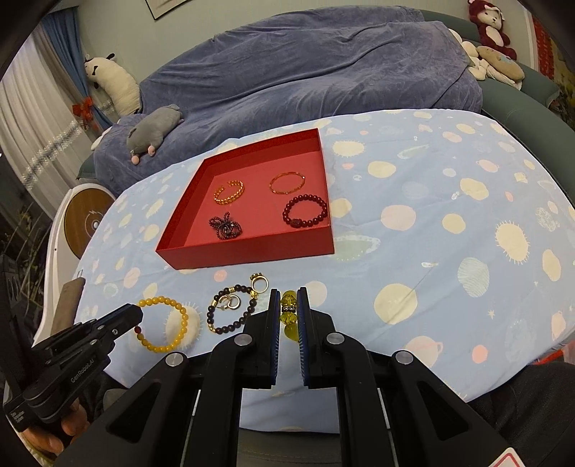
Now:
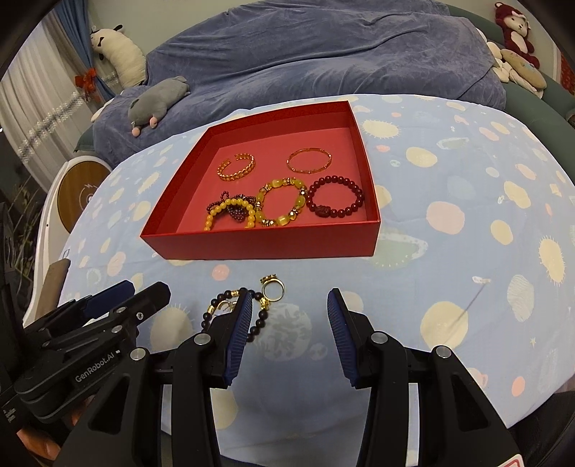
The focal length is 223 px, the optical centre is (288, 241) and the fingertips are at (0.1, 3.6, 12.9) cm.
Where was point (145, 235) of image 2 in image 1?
[159, 250]
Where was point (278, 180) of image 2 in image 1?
[262, 201]
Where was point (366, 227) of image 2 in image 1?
[326, 233]
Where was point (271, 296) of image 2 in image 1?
[258, 289]
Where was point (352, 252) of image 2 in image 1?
[318, 252]
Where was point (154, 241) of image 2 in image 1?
[167, 254]
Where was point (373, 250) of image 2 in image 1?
[334, 249]
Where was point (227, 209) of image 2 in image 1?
[223, 226]
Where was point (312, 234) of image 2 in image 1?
[288, 241]
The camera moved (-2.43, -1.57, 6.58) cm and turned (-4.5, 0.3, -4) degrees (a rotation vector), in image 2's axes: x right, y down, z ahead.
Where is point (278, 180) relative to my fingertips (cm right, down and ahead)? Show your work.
Same point in image 1: (262, 201)
Lens distortion: small
Without the rotation = (262, 201) rotated by (4.5, -0.3, 4) degrees = (264, 181)
Disparity in x = 264 − 278 = -14 px
Pixels from centre = 264 − 288 = -24 px
Depth = (focal length × move right − pixels from centre × move ahead) / disparity = (223 × (-2.43) − (-24) × 6.58) / (-14) = (-541.89 − (-157.92)) / (-14) = -383.97 / (-14) = 27.4 cm
Right of the camera ≈ -1.3 cm
Down from the camera ≈ -7.7 cm
From the fingertips = (right, down, depth) − fingertips = (-1.3, -7.7, 27.4) − (0.1, 3.6, 12.9) = (-1.4, -11.3, 14.5) cm
Between the fingers? no
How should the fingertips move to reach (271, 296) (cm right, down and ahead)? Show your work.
Same point in image 1: (258, 289)
Lens distortion: small
Without the rotation = (258, 289) rotated by (4.5, -0.3, 4) degrees = (255, 269)
Disparity in y = 269 − 296 = -27 px
Pixels from centre = 269 − 241 = 28 px
Depth = (focal length × move down − pixels from centre × move ahead) / disparity = (223 × (-1.57) − 28 × 6.58) / (-27) = (-350.11 − 184.24) / (-27) = -534.35 / (-27) = 19.8 cm
Right of the camera = (x − centre x) × depth / focal length = (271 − 288) × 19.8 / 223 = -1.5 cm
Down from the camera = (y − centre y) × depth / focal length = (296 − 241) × 19.8 / 223 = 4.9 cm
From the fingertips = (right, down, depth) − fingertips = (-1.5, 4.9, 19.8) − (0.1, 3.6, 12.9) = (-1.6, 1.3, 6.9) cm
Between the fingers? no
